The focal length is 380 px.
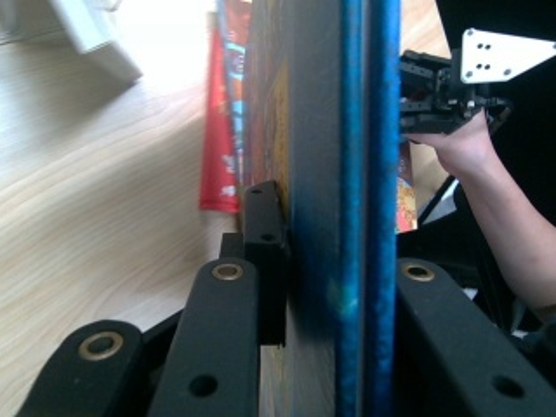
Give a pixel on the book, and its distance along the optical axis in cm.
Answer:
[344, 131], 5.7 cm

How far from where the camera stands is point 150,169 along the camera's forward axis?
1.043 ft

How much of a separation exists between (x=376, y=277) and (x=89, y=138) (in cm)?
29.2

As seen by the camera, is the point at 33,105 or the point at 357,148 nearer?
the point at 357,148

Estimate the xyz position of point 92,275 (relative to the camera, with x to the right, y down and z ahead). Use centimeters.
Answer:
(-14.5, 5.3, 28.8)

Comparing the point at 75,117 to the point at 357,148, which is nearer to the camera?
the point at 357,148

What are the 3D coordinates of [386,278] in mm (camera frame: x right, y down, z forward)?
(17, 11, 59)

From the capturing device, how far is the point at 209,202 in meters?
0.344

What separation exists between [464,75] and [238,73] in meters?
0.211

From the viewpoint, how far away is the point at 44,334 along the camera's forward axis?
10.51 inches

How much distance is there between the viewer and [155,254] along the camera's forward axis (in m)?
0.318

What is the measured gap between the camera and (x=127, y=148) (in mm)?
308

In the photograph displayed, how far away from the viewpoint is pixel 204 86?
0.351 m

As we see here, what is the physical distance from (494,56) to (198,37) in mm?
270

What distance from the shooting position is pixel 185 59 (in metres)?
0.340

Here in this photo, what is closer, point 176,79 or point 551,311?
point 176,79

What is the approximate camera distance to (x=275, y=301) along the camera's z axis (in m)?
0.089

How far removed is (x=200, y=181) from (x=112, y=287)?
119 mm
